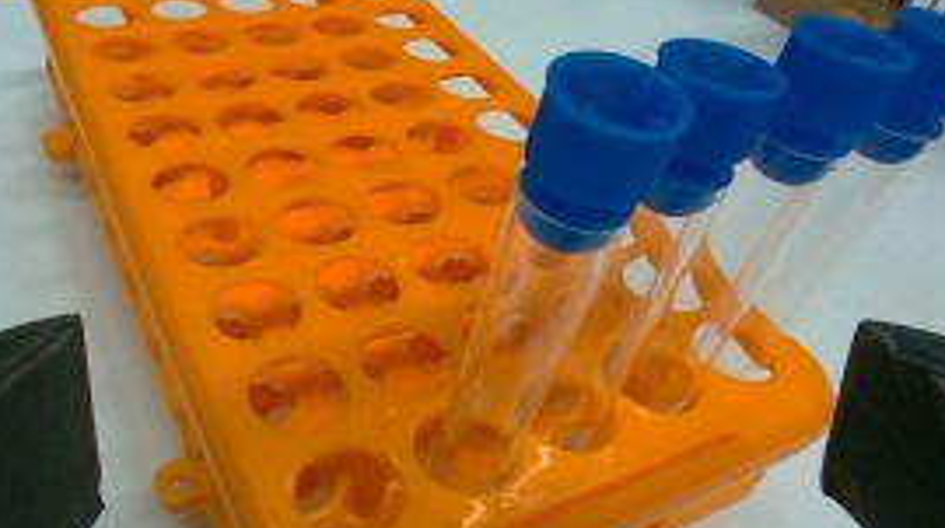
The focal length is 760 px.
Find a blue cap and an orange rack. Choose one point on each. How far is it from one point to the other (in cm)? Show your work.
Blue cap: at (614, 117), depth: about 8.5 cm
Orange rack: at (299, 120), depth: about 20.5 cm
Gap across the image: about 5.8 cm
Depth gap = 20.5 - 8.5 = 12.0 cm
Distance = sqrt(gap across the image^2 + depth gap^2) = sqrt(5.8^2 + 12.0^2) = 13.3 cm
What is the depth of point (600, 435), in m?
0.143
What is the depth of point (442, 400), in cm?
14.4
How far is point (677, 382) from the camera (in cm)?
15.4
